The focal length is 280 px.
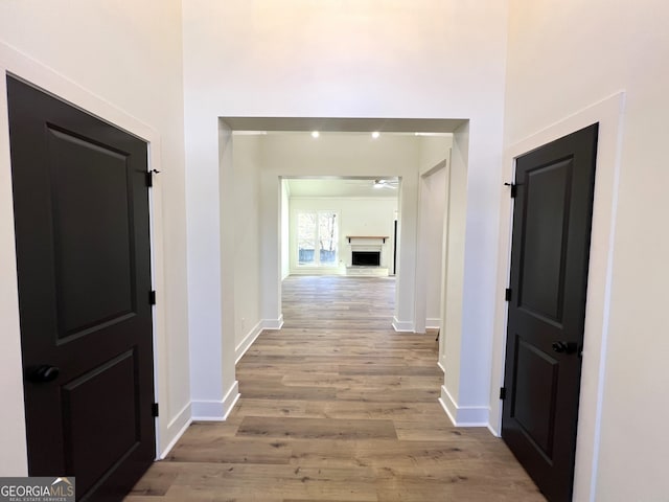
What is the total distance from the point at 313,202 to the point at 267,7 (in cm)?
810

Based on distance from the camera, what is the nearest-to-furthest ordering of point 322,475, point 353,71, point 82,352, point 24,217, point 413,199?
point 24,217, point 82,352, point 322,475, point 353,71, point 413,199

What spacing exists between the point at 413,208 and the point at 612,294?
3065 millimetres

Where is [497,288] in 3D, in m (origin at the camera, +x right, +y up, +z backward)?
(1.24, -0.28, -2.15)

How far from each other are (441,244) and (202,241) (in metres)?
3.30

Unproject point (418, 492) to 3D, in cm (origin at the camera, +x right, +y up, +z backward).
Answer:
(49, -140, -164)

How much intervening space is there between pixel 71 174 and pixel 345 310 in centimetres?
486

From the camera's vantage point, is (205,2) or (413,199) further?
(413,199)

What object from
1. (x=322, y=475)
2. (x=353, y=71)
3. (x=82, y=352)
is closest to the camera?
(x=82, y=352)

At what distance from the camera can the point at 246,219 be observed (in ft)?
12.0

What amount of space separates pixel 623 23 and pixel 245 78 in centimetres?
210

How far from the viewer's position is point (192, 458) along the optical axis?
6.12 feet

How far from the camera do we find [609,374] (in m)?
1.25

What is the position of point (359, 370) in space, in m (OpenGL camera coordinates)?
(0.27, -1.33, -3.14)

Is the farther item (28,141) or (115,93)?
(115,93)

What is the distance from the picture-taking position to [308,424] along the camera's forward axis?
2227 millimetres

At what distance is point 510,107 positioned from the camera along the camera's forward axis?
201 centimetres

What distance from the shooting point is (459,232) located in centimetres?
230

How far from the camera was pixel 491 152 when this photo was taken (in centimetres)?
212

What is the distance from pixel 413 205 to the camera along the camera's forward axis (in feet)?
13.8

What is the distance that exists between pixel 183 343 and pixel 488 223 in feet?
8.15

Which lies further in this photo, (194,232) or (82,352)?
(194,232)

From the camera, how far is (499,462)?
1.87m
